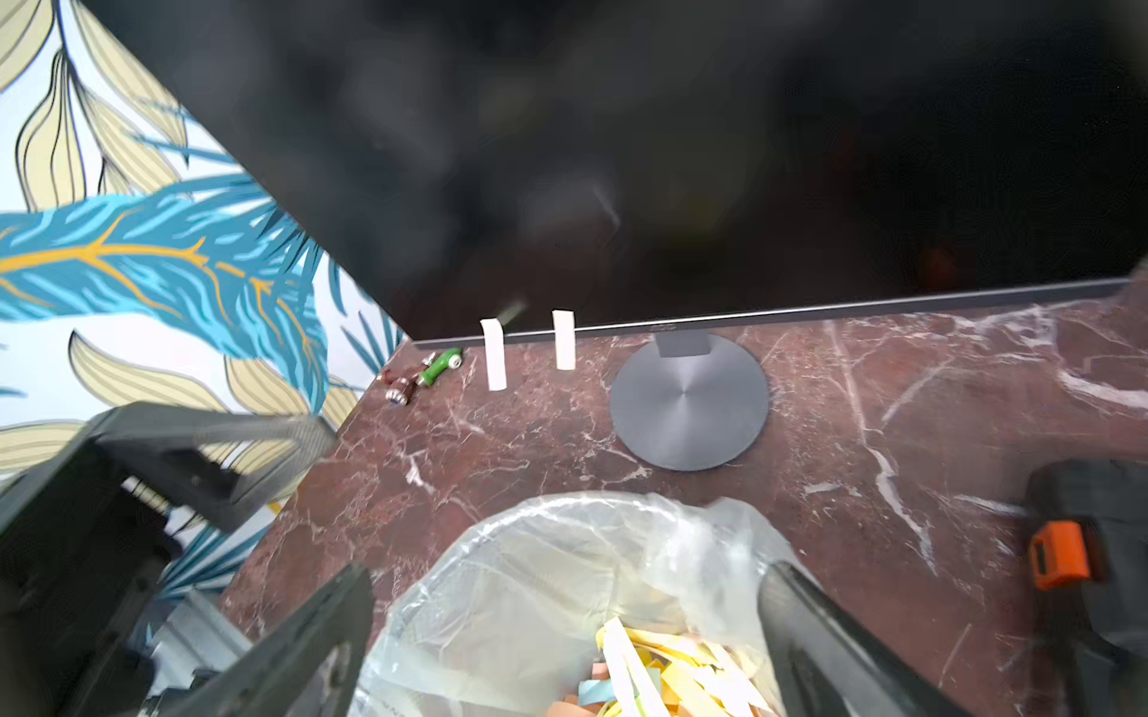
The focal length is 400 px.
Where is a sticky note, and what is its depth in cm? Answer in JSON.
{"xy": [492, 330], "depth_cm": 44.1}
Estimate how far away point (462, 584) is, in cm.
21.8
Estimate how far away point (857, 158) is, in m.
0.24
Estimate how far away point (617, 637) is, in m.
0.32
